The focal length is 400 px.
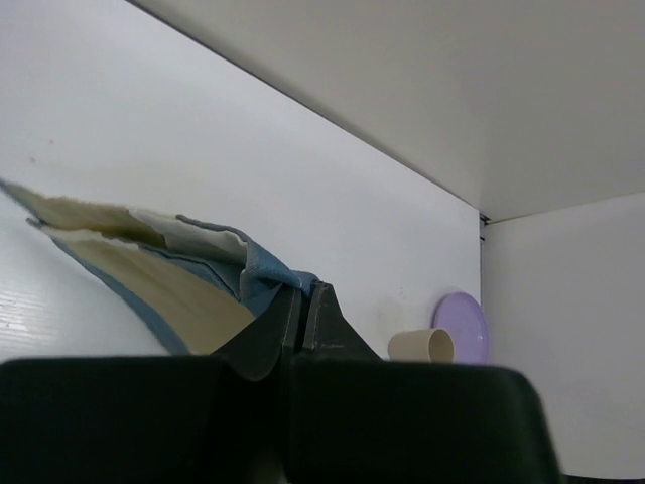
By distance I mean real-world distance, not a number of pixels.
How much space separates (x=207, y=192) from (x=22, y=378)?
1.907ft

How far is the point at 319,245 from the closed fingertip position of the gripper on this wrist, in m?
0.553

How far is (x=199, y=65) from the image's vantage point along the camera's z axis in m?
0.619

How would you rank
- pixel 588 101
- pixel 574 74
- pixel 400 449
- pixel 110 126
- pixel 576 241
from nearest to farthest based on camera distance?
pixel 400 449 → pixel 110 126 → pixel 574 74 → pixel 588 101 → pixel 576 241

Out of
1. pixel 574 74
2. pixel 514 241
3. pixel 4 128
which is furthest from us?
pixel 514 241

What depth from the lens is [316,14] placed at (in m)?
0.540

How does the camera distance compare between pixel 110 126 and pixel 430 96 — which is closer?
pixel 110 126

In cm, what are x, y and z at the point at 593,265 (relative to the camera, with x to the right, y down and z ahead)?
(61.3, 4.5, 88.7)

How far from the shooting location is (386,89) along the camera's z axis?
66.4 cm

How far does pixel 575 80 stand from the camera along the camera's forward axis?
0.576 m

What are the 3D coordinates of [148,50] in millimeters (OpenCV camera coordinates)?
(-254, -284, 572)

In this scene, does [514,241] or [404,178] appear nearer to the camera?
[404,178]

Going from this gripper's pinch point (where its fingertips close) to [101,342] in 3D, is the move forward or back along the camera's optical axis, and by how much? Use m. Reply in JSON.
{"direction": "forward", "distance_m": 0.320}

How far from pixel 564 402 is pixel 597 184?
476mm

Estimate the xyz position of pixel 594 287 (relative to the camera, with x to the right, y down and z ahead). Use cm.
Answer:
(60.4, 9.4, 87.2)

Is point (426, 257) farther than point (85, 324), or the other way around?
point (426, 257)

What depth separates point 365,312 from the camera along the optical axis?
74.1 cm

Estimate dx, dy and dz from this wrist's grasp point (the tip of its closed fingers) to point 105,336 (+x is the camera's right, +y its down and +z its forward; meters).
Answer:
(-0.256, 0.092, 0.324)

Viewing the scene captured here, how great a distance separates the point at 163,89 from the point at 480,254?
82.9 centimetres

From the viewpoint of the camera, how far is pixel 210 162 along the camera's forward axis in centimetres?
60.1

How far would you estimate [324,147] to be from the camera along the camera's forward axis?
75.2cm

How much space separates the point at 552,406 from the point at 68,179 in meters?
1.002

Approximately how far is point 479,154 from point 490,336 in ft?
1.592

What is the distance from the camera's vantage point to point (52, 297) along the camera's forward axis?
17.63 inches

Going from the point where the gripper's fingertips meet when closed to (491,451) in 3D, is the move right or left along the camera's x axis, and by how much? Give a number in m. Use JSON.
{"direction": "right", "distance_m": 0.019}

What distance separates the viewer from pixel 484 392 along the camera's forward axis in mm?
33

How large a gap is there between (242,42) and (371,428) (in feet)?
2.240
